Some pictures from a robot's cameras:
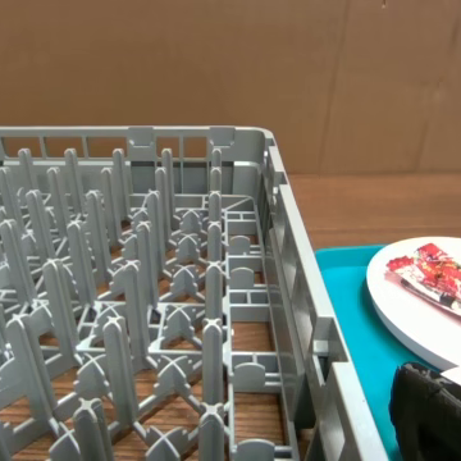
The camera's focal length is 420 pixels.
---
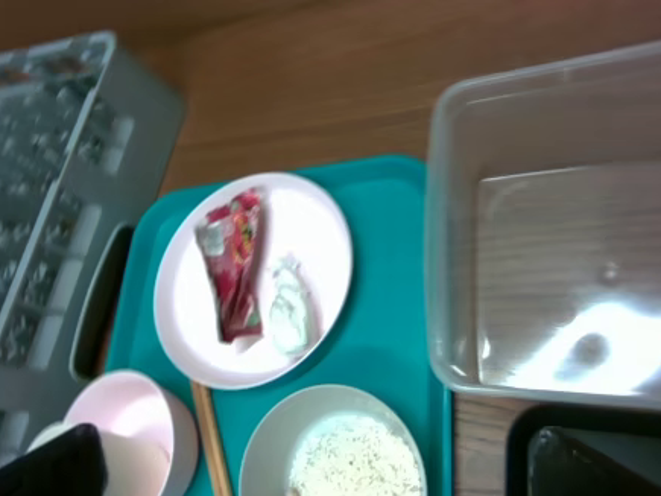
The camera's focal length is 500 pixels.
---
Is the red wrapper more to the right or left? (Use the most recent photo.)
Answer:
left
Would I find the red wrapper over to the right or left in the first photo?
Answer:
right
